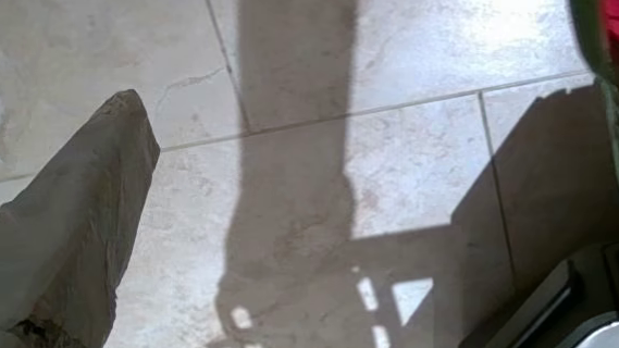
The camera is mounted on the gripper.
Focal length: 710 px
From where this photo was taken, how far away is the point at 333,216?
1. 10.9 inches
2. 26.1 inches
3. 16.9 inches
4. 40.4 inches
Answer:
2. 26.1 inches
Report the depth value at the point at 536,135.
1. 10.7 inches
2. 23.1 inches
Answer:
2. 23.1 inches
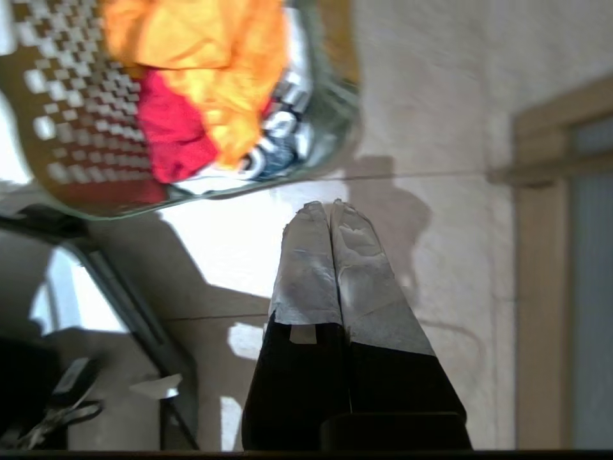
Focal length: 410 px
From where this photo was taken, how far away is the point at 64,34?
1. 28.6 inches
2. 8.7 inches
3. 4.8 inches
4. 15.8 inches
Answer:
4. 15.8 inches
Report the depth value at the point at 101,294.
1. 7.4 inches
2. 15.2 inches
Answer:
2. 15.2 inches
